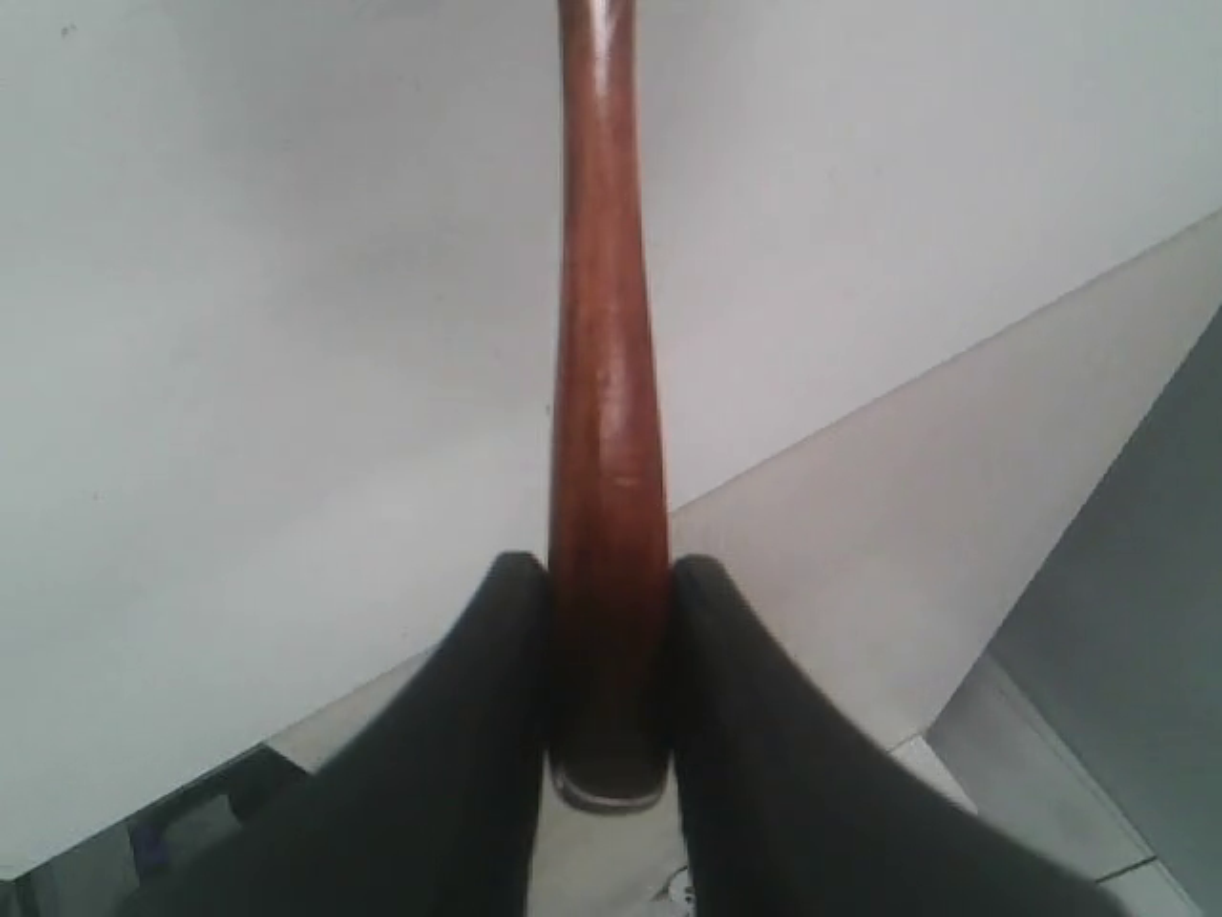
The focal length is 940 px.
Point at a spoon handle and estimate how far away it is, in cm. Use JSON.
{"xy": [608, 383], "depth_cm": 11.1}
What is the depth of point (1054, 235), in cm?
45.4
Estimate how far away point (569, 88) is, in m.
0.115
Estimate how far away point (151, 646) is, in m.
0.319
